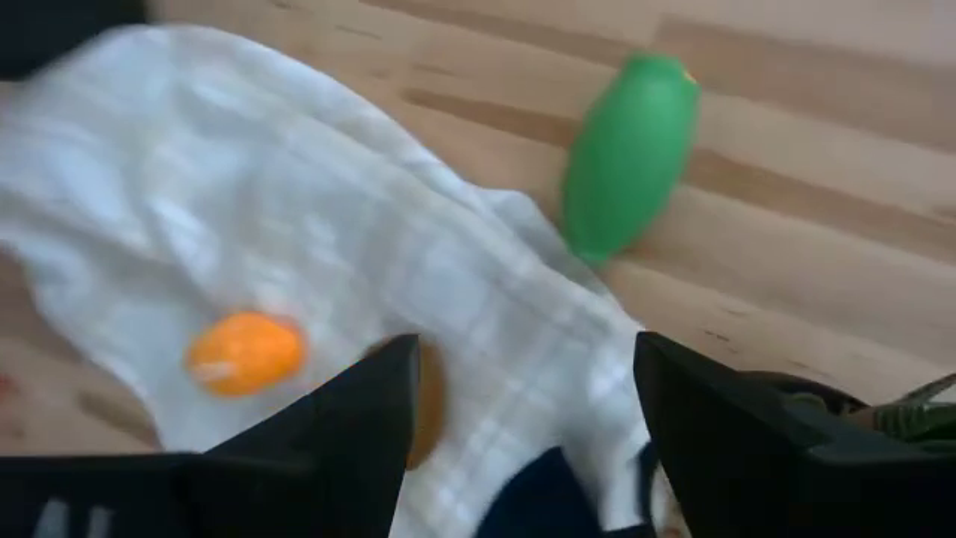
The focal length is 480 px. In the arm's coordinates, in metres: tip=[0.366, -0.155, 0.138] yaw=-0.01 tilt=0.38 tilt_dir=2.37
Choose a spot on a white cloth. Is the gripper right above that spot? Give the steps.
White cloth: at (217, 189)
Spot straight below the gripper: (583, 284)
Gap right in the image ≈ -0.195 m
Gap up in the image ≈ 0.046 m
Image right, in the arm's axes = (cos(yaw), sin(yaw)) = (cos(-0.01), sin(-0.01)) = (1.000, -0.010)
Image up, in the arm's axes = (-sin(yaw), cos(yaw)) = (0.010, 1.000)
Move = gap right × image right + gap up × image up = -0.195 × (1.000, -0.010) + 0.046 × (0.010, 1.000) = (-0.195, 0.048) m
New position = tip + move = (0.366, -0.155) + (-0.195, 0.048) = (0.171, -0.107) m
Distance to move = √((-0.195)² + 0.048²) = 0.201 m
Lined up (within 0.02 m)? 0.201 ≥ 0.02, so no
